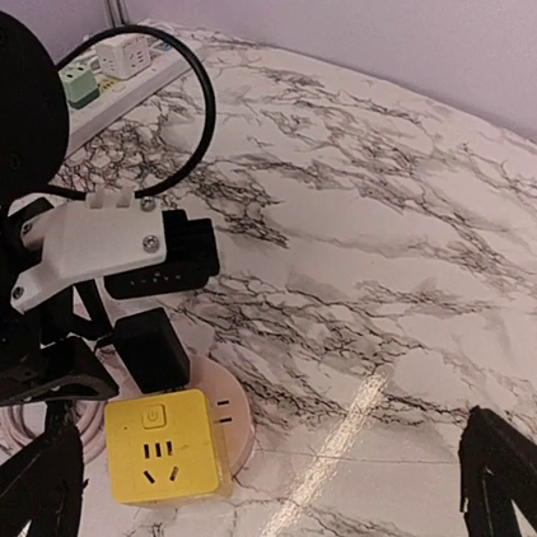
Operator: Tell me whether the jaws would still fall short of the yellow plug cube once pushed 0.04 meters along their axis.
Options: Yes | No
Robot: Yes
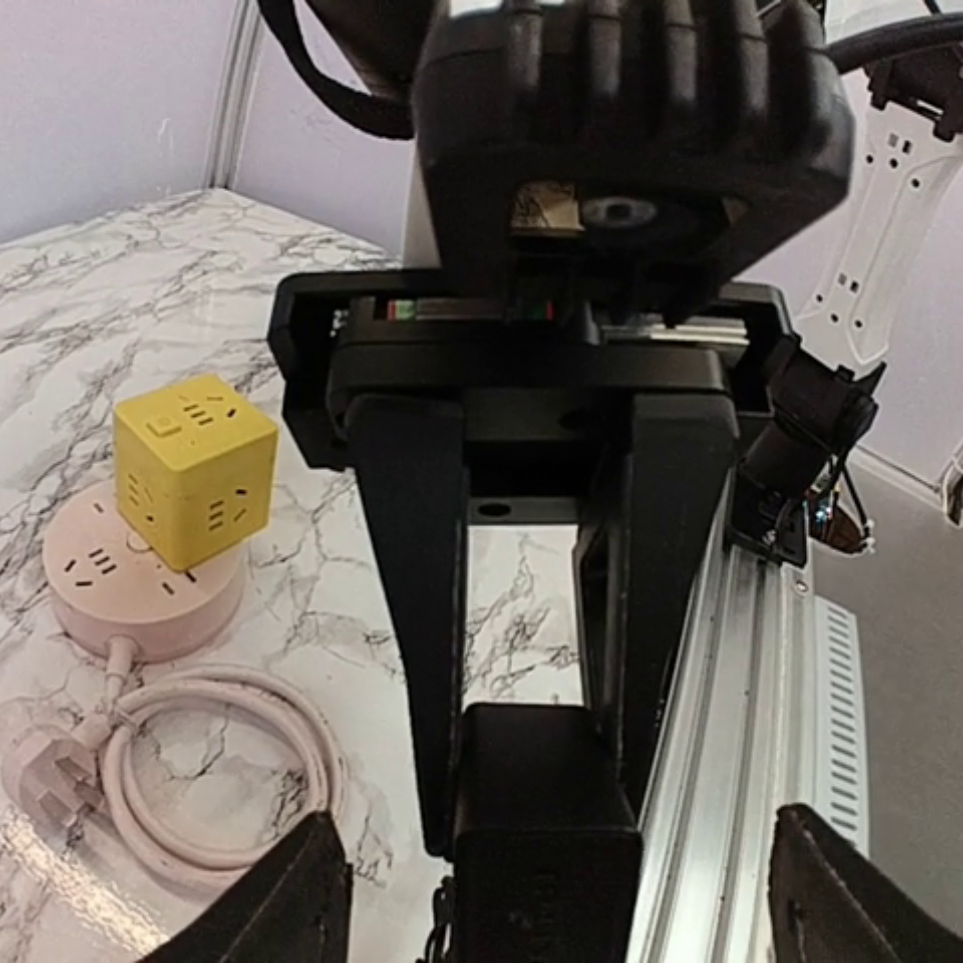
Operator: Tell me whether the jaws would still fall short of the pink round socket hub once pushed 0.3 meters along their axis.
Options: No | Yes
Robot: No
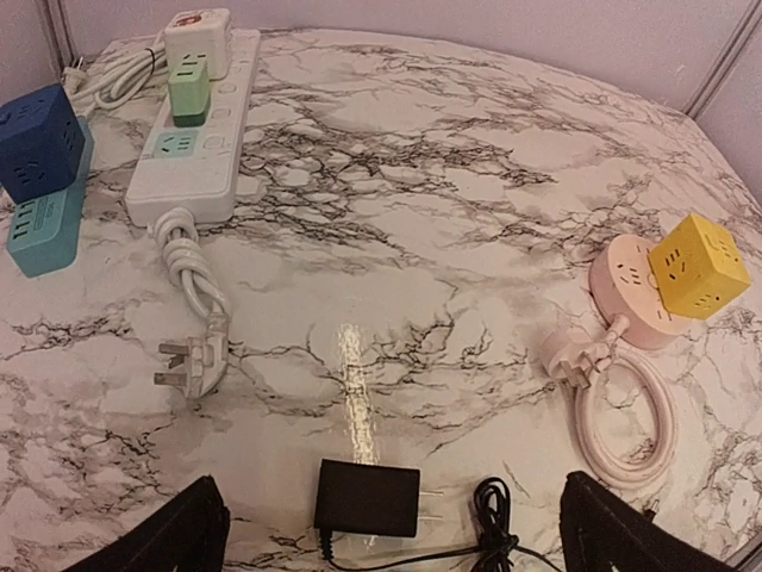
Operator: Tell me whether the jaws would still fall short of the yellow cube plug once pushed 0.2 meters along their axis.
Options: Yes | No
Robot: No
